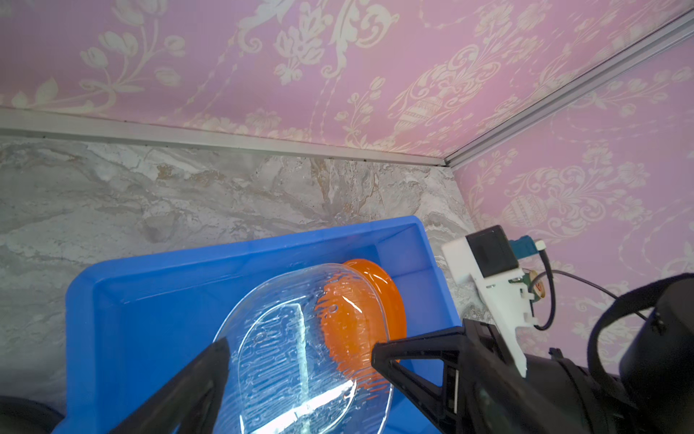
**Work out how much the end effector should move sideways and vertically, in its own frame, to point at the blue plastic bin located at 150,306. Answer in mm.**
left by 180 mm; down by 88 mm

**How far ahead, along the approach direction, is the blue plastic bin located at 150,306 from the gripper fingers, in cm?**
about 10.8 cm

